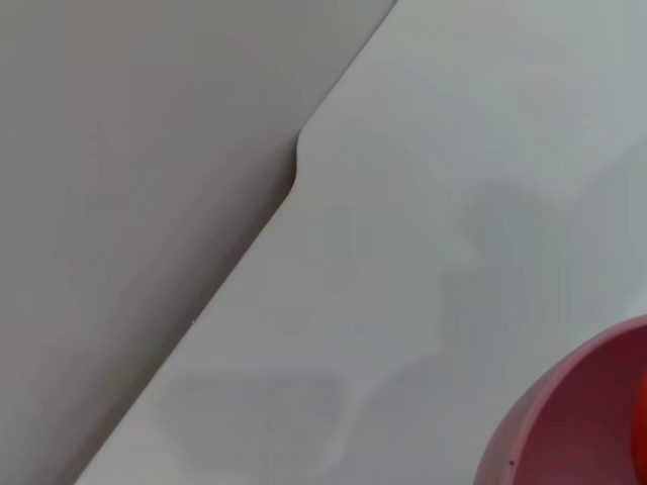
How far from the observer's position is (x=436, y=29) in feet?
1.590

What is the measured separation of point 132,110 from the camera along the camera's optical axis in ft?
1.007

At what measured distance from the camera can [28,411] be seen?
1.072ft

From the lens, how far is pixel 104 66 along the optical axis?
11.10 inches

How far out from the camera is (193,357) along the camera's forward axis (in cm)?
37.1

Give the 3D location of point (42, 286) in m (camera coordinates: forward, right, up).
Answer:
(0.302, -0.133, -0.020)

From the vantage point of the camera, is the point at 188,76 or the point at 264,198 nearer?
the point at 188,76

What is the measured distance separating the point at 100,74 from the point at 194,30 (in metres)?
0.064

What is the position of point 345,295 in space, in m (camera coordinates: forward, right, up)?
(0.377, 0.017, -0.031)

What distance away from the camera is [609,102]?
1.392 ft

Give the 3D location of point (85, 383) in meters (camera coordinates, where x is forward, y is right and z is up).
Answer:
(0.357, -0.133, -0.080)

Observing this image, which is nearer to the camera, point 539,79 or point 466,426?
point 466,426

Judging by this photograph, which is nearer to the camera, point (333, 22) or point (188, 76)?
point (188, 76)

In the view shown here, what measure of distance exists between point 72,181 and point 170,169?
0.216ft

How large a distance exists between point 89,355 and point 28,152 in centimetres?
13.3

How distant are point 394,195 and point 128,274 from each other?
0.176m

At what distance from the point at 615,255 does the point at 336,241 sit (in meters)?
0.166

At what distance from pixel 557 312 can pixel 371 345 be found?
10.7 cm

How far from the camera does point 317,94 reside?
456mm

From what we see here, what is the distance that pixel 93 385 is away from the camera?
36.4 centimetres

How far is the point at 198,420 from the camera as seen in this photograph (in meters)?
0.350
